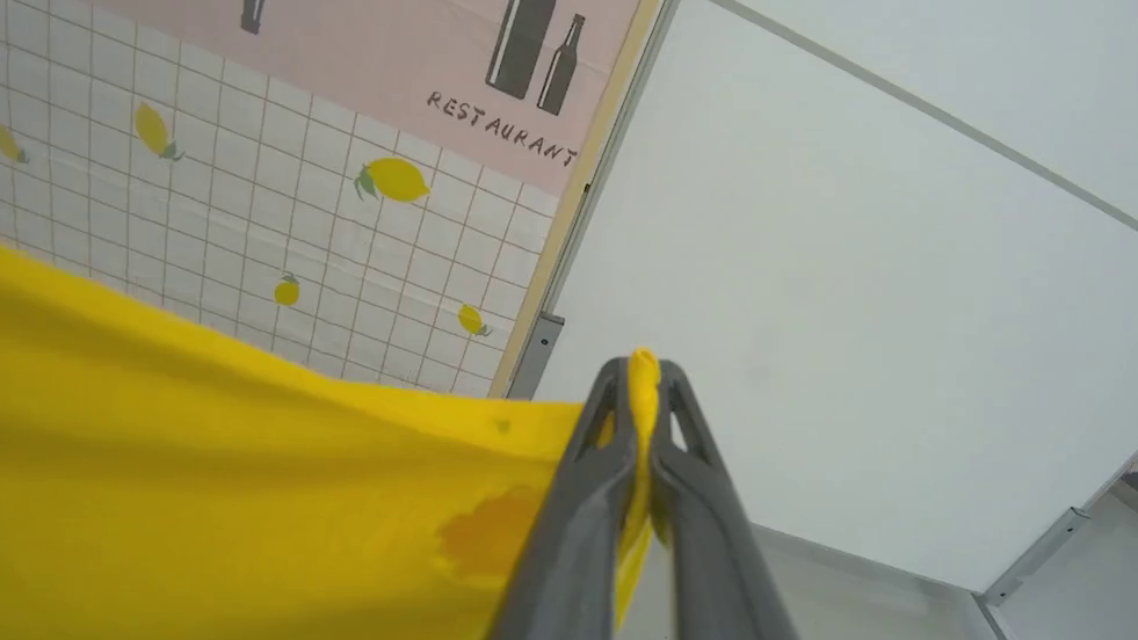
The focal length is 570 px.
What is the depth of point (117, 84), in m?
0.613
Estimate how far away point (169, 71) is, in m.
0.610
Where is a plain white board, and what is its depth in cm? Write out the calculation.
Pixel: (939, 339)
Edges: (773, 526), (979, 145)
Size in the image = sqrt((979 - 773)^2 + (526 - 145)^2) = 433 px
Physical size ≈ 78.6 cm
Depth = focal length * physical size / size in the image = 570 * 78.6 / 433 = 103.5 cm
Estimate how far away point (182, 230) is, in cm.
68.8
